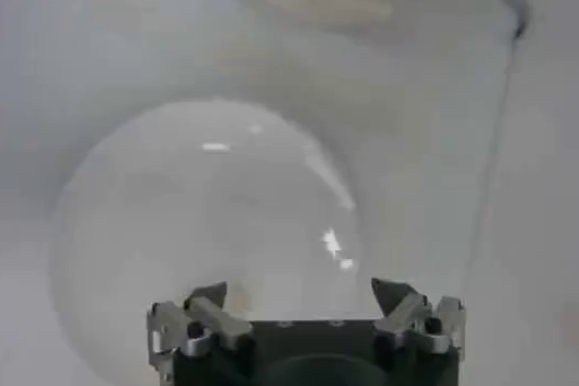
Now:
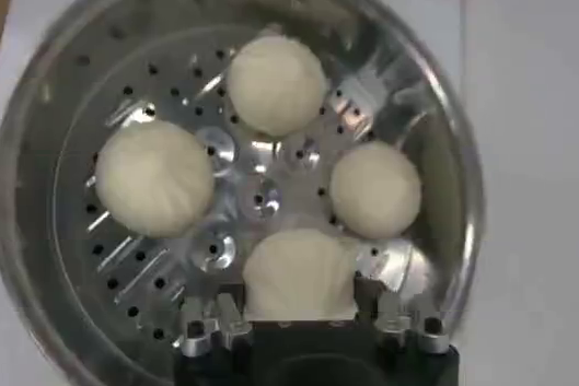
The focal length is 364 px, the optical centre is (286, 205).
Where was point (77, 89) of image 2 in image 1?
out of view
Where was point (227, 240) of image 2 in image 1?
out of view
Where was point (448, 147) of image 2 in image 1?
out of view
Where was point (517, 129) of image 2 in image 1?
out of view
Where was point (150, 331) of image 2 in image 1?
out of view
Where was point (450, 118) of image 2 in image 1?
out of view
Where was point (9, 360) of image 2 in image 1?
out of view
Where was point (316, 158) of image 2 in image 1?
out of view
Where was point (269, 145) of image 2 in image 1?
out of view
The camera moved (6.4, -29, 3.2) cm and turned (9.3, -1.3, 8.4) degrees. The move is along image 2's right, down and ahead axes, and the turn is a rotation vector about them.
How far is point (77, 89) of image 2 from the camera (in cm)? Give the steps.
Same point in image 1: out of view, so can't triangulate
Depth ≈ 23.5 cm
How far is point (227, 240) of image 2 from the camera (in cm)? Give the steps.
Same point in image 1: out of view, so can't triangulate
Depth ≈ 26.9 cm
